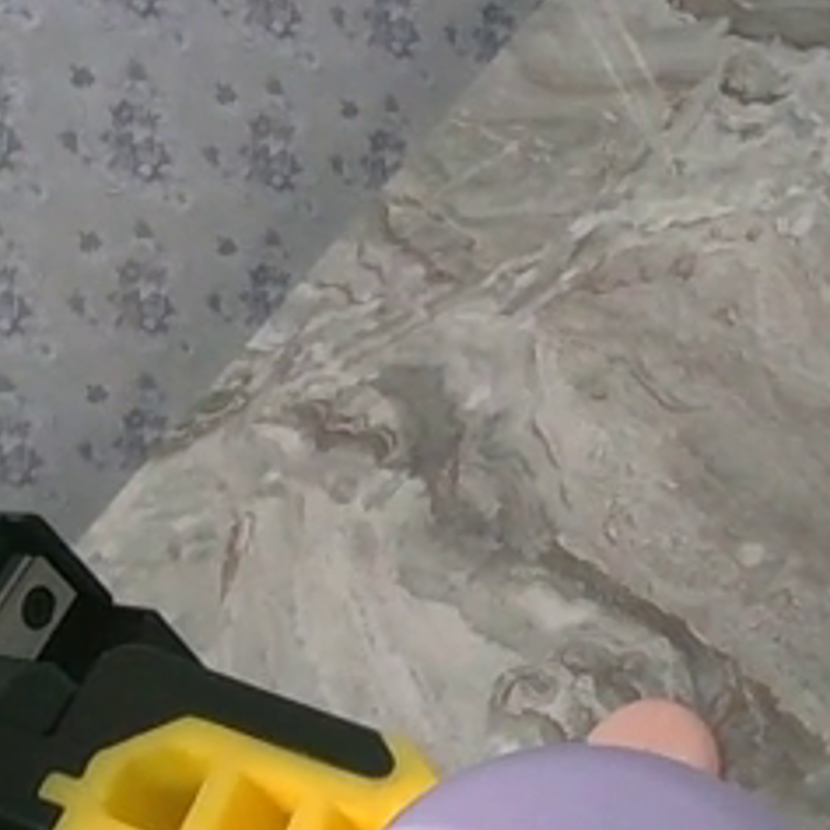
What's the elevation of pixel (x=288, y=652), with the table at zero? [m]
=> ~0.000 m
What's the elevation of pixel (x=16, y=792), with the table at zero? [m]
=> ~0.297 m
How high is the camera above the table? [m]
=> ~0.394 m
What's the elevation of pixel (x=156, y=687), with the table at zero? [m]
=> ~0.292 m
